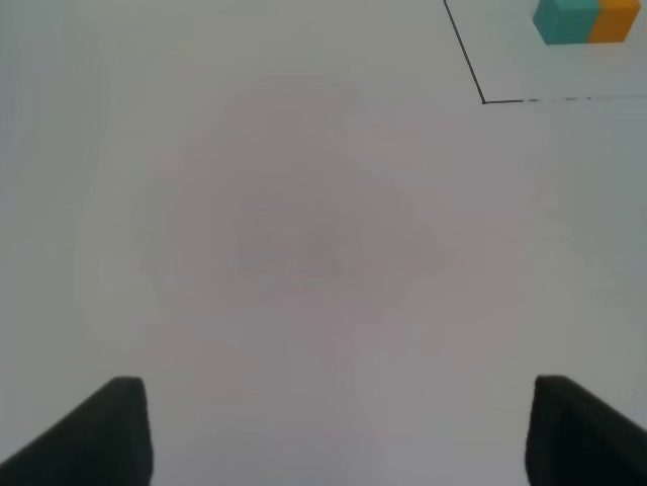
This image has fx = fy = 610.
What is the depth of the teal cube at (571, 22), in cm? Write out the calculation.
Physical span ≈ 5.3 cm
Opposite edges: (534, 22), (594, 22)
Apparent span = 594 - 534 = 60 px
Distance = focal length * physical span / apparent span = 610 * 5.3 / 60 = 53.9 cm
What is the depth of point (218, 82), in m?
0.507
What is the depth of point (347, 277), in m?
0.400
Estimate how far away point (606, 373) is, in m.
0.367
